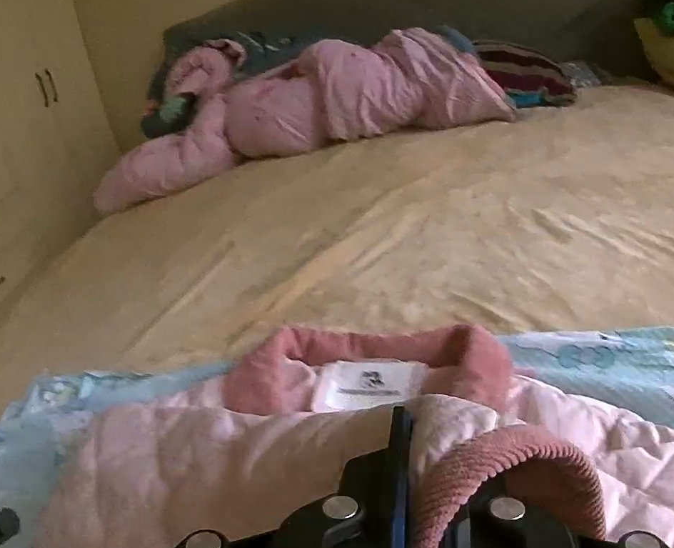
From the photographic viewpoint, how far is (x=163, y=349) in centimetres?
56.2

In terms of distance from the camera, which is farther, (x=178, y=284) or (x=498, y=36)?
(x=498, y=36)

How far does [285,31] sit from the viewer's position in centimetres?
155.9

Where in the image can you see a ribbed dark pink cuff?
(501, 447)

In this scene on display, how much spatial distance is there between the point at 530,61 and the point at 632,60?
612 mm

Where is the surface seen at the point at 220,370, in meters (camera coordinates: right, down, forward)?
(-0.126, 0.098, 0.447)

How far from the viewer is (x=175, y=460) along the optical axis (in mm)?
275

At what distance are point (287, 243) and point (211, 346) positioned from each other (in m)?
0.245

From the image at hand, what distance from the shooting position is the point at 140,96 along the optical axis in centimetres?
223.3

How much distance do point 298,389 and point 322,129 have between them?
91.9cm

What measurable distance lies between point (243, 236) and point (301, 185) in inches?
8.56

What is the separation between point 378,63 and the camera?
1.029m

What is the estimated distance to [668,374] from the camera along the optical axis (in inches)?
11.06

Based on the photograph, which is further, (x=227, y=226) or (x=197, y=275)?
(x=227, y=226)

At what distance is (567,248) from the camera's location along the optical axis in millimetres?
493

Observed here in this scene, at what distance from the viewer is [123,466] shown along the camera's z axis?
0.284 metres

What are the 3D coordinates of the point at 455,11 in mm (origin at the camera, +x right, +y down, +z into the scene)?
(388, -984, 1384)

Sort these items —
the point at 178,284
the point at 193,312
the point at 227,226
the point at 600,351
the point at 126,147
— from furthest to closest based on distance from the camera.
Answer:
the point at 126,147, the point at 227,226, the point at 178,284, the point at 193,312, the point at 600,351
